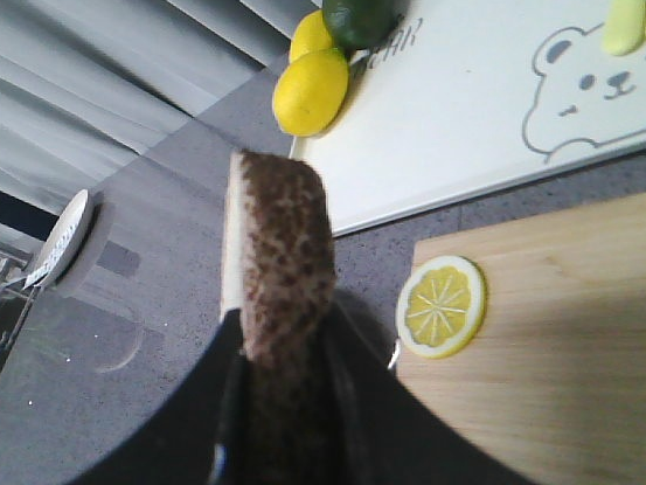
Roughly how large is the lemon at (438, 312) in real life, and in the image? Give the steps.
True size ≈ 5.7 cm
Opposite edges: (418, 353), (464, 260)
Size in pixels = √((464 - 418)² + (353 - 260)²) = 104 px
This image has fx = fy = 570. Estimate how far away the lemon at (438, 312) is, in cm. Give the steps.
Distance from the camera = focal length · true size / size in pixels = 570 · 5.7 / 104 = 31.2 cm
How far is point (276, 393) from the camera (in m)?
0.091
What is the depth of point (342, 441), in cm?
7.4
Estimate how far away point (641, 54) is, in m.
0.313
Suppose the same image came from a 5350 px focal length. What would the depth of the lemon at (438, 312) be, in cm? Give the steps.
Distance from the camera = focal length · true size / size in pixels = 5350 · 5.7 / 104 = 293.2 cm
